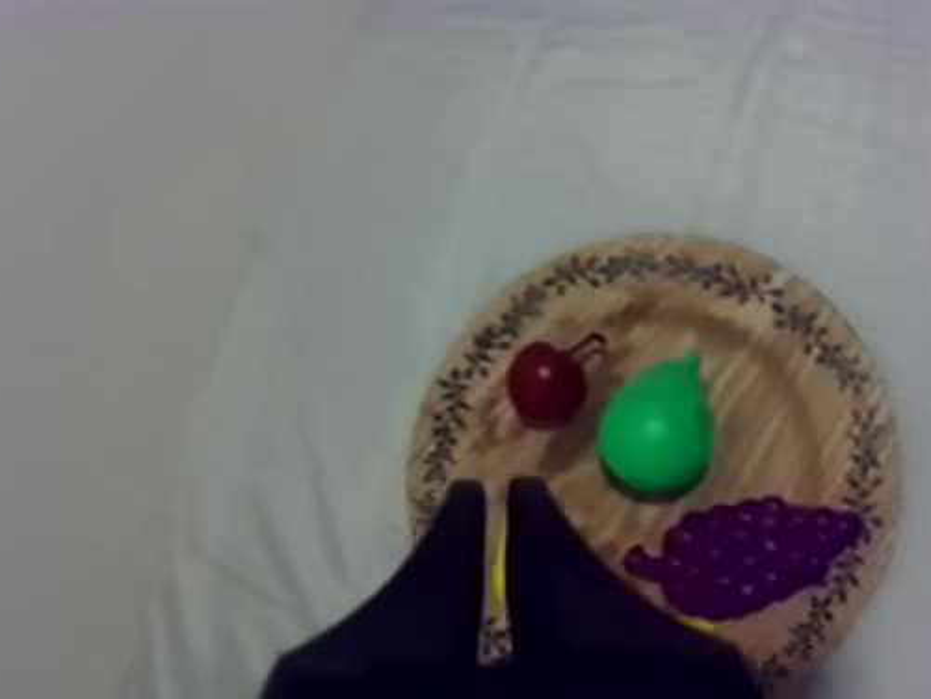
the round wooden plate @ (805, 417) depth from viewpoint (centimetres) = 41.2
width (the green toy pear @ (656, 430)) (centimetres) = 6.8
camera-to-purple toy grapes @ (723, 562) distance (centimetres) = 37.3
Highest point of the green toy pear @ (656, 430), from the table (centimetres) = 5.9
